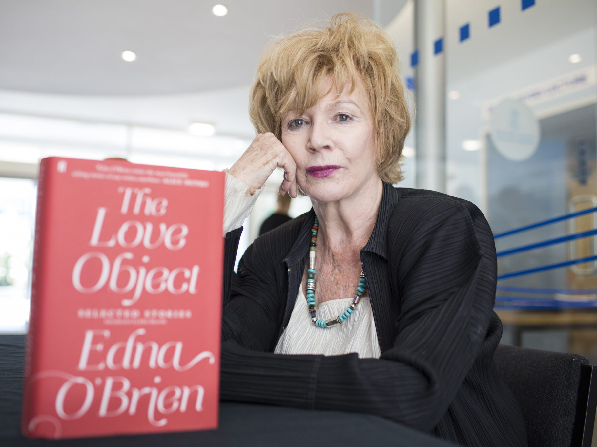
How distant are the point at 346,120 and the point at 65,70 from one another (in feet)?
16.7

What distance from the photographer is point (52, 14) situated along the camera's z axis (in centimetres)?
396

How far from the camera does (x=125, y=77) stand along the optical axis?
543cm

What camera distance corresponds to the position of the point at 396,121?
3.98 feet

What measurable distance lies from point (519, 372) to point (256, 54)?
4333 millimetres

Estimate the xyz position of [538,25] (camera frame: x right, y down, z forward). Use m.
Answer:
(1.28, -1.06, 2.57)

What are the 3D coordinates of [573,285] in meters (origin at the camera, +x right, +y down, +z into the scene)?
(1.40, 0.32, 2.46)

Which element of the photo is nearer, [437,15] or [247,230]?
[437,15]

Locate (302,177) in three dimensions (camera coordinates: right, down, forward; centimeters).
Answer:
(1, -11, 114)

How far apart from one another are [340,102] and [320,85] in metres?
0.06

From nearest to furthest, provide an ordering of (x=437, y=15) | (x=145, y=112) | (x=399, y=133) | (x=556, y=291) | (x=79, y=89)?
(x=399, y=133)
(x=556, y=291)
(x=437, y=15)
(x=79, y=89)
(x=145, y=112)

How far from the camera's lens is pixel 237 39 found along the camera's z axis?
14.6 ft

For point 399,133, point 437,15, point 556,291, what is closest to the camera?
point 399,133

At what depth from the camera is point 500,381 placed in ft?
3.18

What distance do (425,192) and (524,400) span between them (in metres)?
0.52

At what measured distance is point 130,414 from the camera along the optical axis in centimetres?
46

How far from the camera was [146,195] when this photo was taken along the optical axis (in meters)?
0.48

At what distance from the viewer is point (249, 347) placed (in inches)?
41.7

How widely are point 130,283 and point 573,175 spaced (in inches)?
99.4

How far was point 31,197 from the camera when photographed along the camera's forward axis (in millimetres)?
7345

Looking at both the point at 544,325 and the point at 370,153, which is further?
the point at 544,325

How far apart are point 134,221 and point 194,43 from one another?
4441mm
